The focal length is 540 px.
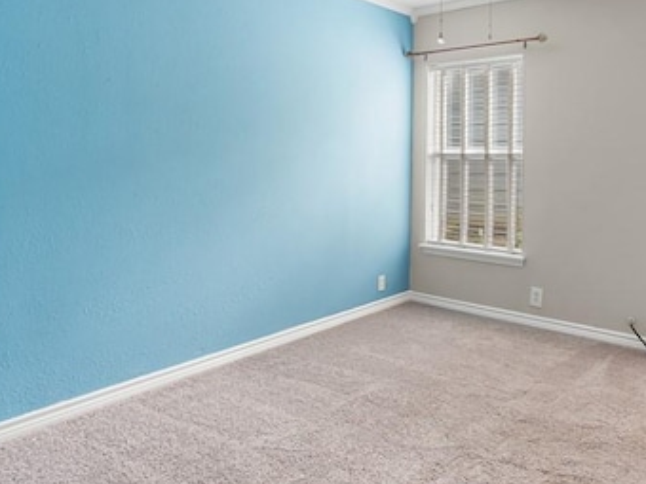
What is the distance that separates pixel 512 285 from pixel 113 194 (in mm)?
2742

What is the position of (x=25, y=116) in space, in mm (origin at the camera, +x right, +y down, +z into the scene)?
(-1301, -584, 2712)

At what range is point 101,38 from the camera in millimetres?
2880

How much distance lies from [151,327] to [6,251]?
0.80 metres

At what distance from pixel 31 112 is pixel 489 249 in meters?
3.07

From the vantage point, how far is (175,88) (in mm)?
3165

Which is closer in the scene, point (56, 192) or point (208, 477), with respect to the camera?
point (208, 477)

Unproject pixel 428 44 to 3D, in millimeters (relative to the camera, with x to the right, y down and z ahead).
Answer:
(904, -1690, 4360)

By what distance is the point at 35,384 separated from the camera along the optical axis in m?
2.87

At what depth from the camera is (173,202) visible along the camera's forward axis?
128 inches

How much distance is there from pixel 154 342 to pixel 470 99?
9.42ft

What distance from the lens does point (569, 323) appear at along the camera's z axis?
3.64 metres

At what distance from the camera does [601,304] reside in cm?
345

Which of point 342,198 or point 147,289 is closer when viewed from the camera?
point 147,289

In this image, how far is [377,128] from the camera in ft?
14.1

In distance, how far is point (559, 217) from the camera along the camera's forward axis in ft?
11.9

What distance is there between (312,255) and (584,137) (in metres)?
2.11

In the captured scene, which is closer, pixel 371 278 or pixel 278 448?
pixel 278 448

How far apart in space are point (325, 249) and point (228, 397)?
1.35 metres

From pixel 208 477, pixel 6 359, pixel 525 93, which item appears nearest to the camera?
pixel 208 477

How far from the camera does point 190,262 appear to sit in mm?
3345

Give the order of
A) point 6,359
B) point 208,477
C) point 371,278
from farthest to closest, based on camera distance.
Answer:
point 371,278, point 6,359, point 208,477

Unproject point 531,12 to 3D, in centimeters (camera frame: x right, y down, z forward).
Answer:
(154, -171, 363)
